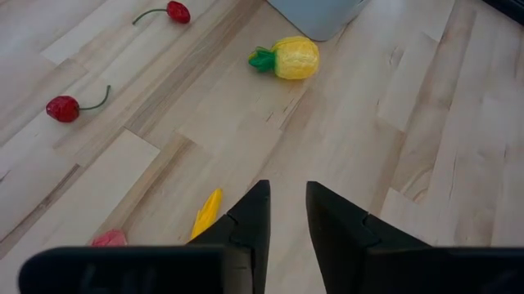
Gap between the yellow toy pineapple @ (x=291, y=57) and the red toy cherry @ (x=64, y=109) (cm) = 15
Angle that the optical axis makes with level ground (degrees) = 66
